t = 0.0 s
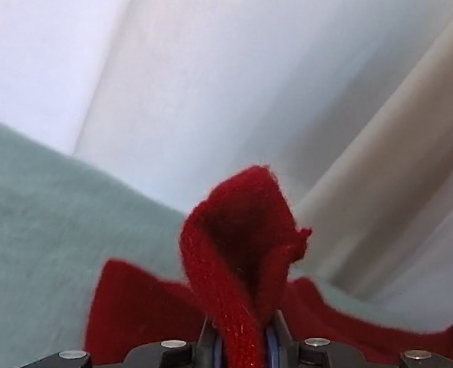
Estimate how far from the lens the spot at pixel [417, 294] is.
~0.478 m
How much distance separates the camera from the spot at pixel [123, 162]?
~0.394 m
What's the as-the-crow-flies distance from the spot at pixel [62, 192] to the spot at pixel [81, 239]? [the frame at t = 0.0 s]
~0.046 m
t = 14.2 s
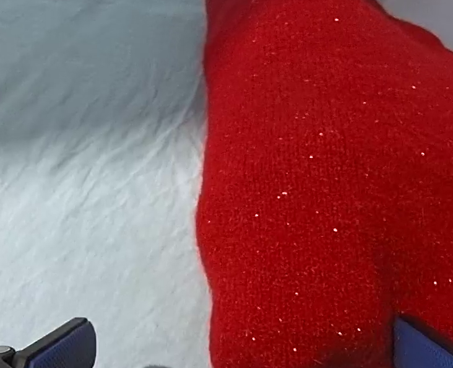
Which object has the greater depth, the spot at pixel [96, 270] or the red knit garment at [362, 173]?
the spot at pixel [96, 270]
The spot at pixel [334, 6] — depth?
~0.219 m
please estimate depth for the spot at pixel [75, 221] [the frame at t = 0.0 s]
~0.307 m
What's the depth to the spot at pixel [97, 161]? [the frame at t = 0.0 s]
~0.395 m
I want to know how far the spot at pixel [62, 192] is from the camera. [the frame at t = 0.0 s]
~0.324 m
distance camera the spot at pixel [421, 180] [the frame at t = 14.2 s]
~0.158 m
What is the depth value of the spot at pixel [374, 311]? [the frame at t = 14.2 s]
~0.126 m
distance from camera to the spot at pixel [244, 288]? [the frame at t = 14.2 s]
~0.142 m
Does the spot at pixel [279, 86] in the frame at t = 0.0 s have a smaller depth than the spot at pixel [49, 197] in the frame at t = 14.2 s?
no
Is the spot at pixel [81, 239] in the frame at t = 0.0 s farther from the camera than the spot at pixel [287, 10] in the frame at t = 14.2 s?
yes
